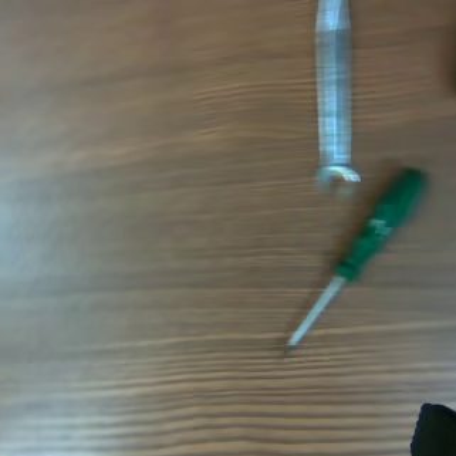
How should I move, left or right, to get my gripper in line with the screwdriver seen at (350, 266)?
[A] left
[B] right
[B]
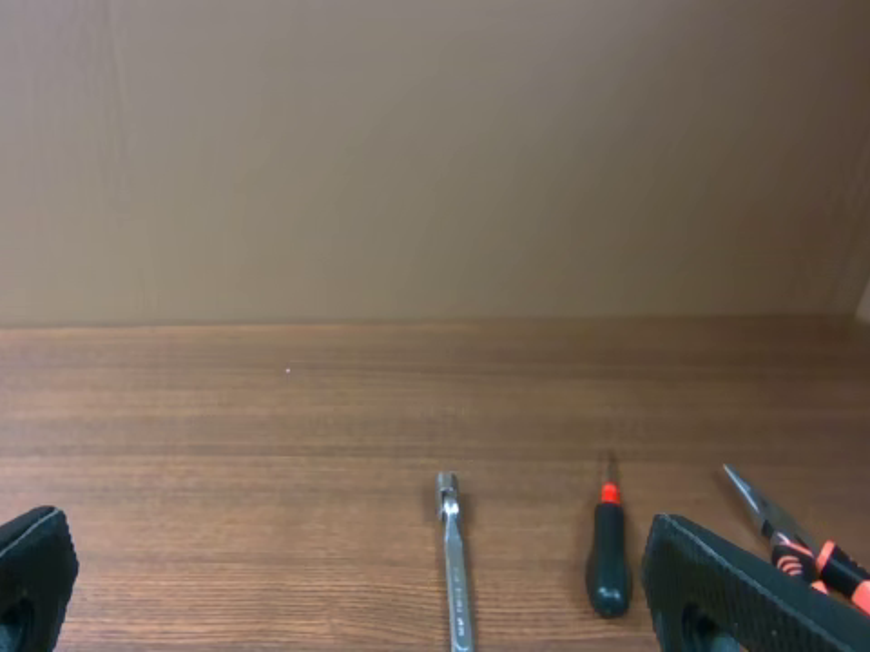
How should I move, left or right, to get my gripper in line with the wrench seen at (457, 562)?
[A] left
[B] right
[B]
